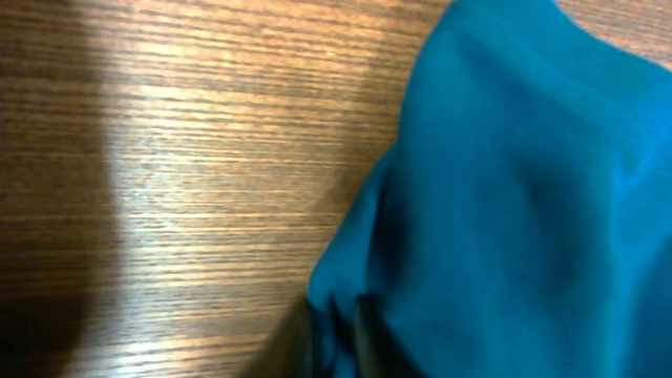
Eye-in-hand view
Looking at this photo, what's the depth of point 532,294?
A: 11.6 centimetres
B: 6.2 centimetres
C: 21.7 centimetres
A: 11.6 centimetres
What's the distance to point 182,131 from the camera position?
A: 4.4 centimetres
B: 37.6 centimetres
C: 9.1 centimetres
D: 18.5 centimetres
C: 9.1 centimetres
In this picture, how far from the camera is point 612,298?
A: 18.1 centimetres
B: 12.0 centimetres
B: 12.0 centimetres
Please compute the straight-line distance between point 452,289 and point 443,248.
1.4 centimetres
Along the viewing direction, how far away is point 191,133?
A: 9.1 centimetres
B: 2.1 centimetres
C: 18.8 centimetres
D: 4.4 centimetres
A: 9.1 centimetres
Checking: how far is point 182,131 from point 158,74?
1.6 centimetres
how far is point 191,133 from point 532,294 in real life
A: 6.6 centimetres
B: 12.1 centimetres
B: 12.1 centimetres
